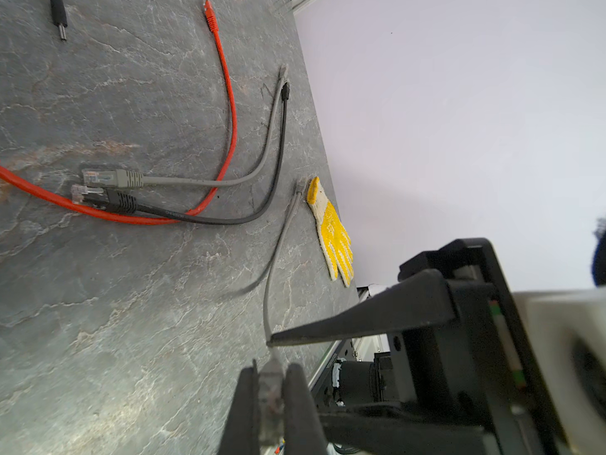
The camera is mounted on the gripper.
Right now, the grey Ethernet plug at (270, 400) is 1.4 cm from the gripper tips.
